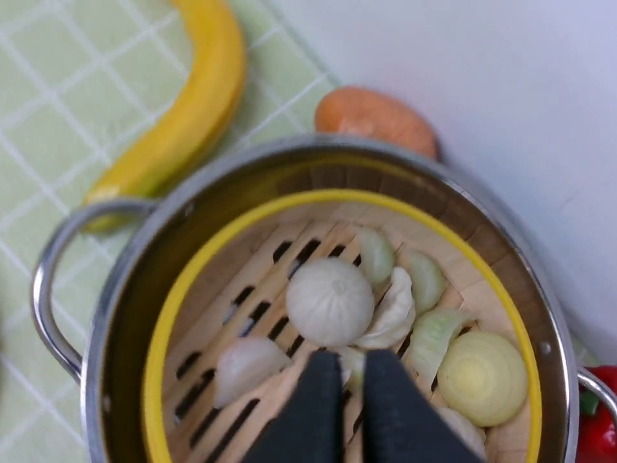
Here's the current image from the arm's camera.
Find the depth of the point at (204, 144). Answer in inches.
The point at (204, 144) appears at a camera distance of 16.2 inches.
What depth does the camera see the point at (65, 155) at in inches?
The distance between the lens and the point at (65, 155) is 15.6 inches.
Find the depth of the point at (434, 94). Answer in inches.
The camera sees the point at (434, 94) at a depth of 15.3 inches.
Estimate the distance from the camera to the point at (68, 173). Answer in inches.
The depth at the point at (68, 173) is 15.4 inches.
